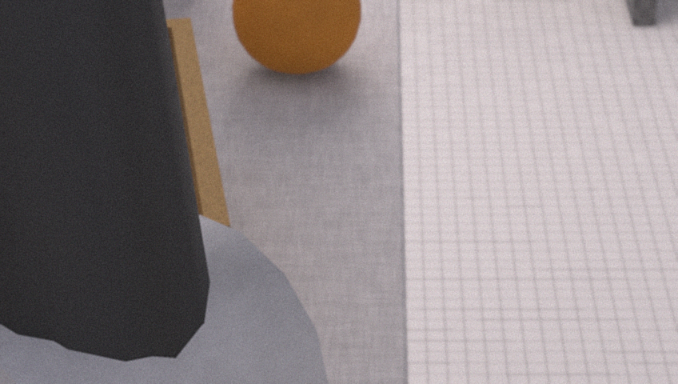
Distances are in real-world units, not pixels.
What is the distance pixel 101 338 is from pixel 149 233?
3.0 cm

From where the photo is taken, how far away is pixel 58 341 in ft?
1.539

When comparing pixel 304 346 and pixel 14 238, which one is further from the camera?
pixel 304 346

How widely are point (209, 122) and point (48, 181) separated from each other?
13.06 inches

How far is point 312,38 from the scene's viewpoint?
960mm

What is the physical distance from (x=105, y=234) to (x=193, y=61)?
38.3 cm

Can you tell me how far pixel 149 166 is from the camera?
1.514 ft

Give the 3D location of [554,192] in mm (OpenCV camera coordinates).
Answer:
(250, 0, 2132)

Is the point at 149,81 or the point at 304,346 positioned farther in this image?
the point at 304,346

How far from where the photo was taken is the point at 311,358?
511 millimetres

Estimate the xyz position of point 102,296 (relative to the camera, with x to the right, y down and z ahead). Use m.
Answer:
(-0.060, 0.026, 0.465)

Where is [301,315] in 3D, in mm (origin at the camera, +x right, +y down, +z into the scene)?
(-10, 34, 510)

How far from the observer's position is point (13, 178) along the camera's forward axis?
452mm

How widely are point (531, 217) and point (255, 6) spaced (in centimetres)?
115.8

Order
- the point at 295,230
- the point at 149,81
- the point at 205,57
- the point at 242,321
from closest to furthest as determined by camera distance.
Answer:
1. the point at 149,81
2. the point at 242,321
3. the point at 295,230
4. the point at 205,57

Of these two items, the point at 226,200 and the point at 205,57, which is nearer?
the point at 226,200

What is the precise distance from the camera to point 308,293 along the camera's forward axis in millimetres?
802

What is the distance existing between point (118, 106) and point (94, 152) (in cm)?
1.3

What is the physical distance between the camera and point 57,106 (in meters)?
0.444

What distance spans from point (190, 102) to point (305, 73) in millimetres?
196

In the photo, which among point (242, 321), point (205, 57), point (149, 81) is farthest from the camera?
point (205, 57)

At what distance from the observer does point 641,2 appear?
2515 millimetres

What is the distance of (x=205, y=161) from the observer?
0.750m
